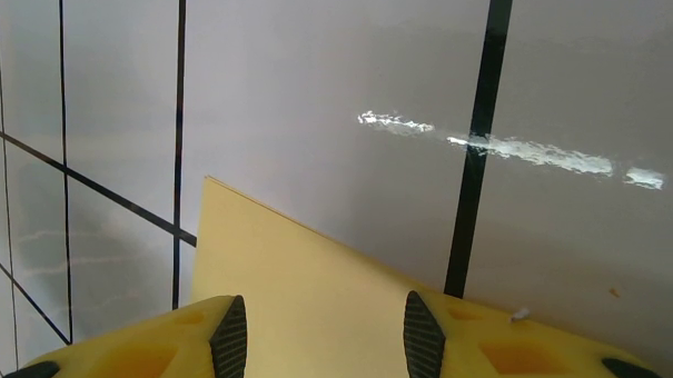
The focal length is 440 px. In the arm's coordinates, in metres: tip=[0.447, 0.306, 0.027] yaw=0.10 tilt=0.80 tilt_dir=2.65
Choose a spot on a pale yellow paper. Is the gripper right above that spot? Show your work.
Pale yellow paper: pixel (323, 305)
Going straight down, the gripper lands at: (363, 297)
Error right in the image ≈ -0.013 m
Error up in the image ≈ -0.005 m
Image right, in the arm's axes = (cos(yaw), sin(yaw)) = (cos(0.10), sin(0.10)) = (0.995, 0.100)
Image up, in the arm's axes = (-sin(yaw), cos(yaw)) = (-0.100, 0.995)
Move = error right · image right + error up · image up = -0.013 · (0.995, 0.100) + (-0.005) · (-0.100, 0.995) = (-0.012, -0.006) m
Target = tip + move = (0.447, 0.306) + (-0.012, -0.006) = (0.435, 0.300) m
Distance to move = √((-0.012)² + (-0.006)²) = 0.013 m
Lined up (within 0.02 m)? 0.013 < 0.02, so yes
